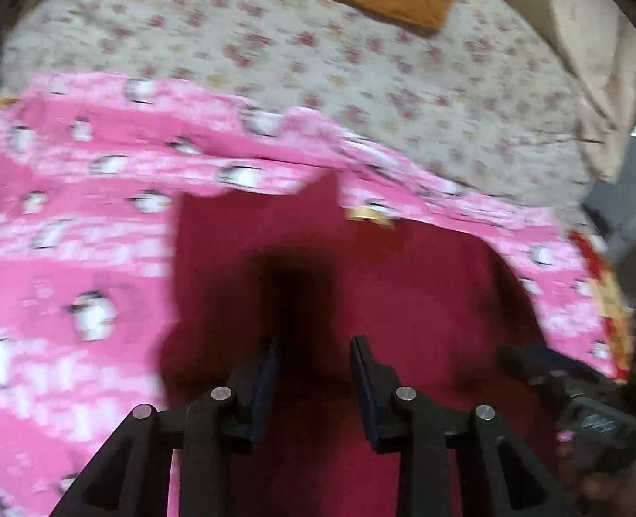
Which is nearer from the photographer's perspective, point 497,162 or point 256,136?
point 256,136

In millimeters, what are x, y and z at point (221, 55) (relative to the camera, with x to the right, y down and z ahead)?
(-137, -296, 287)

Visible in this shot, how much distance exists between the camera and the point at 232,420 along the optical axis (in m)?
0.069

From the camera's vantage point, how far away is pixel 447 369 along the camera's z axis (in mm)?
195

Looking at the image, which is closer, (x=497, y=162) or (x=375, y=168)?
(x=375, y=168)

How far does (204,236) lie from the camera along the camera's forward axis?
222 millimetres

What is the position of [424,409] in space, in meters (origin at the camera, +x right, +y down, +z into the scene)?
(0.034, 0.047, 0.070)

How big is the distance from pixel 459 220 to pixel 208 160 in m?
0.405

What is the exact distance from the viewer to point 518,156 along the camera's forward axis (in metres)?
0.437

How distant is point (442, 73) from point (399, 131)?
0.171 meters

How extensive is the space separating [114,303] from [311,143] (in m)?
0.294

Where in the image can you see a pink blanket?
(75, 242)

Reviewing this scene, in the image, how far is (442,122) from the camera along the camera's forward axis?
0.387 m

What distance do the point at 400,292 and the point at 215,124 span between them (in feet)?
0.978

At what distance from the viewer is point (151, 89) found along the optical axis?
0.840ft

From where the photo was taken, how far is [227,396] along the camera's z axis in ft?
0.242

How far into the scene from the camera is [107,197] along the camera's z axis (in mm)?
221

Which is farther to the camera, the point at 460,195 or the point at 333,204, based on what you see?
the point at 460,195
